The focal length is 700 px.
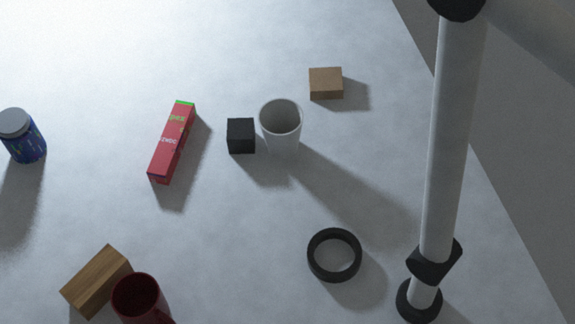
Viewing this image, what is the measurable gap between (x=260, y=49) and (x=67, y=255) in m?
0.598

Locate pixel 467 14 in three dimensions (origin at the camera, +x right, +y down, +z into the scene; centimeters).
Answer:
(15.8, -12.9, 61.3)

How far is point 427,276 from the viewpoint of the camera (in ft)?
3.405

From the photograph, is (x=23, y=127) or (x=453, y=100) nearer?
(x=453, y=100)

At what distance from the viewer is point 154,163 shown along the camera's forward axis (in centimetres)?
134.9

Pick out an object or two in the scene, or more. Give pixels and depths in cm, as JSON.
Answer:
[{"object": "box", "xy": [325, 83], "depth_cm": 144.8}, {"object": "cup", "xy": [280, 123], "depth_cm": 138.9}, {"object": "block", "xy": [95, 281], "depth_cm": 119.6}]

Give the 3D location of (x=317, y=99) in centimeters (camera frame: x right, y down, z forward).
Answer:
(6.4, -13.1, 146.0)

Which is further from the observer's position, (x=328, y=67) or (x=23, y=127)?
(x=328, y=67)

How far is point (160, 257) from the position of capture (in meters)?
1.285

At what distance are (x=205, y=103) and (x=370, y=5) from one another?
0.452 m

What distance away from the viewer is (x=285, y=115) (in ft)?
4.499

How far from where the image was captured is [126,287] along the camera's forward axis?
1.197 m

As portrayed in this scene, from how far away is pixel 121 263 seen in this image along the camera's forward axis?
1.213 metres

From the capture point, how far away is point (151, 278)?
1.167 m

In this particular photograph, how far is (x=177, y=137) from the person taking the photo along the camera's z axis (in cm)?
137.9

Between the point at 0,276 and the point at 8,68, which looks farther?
the point at 8,68

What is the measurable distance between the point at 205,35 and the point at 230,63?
0.102 meters

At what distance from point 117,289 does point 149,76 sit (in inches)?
20.57
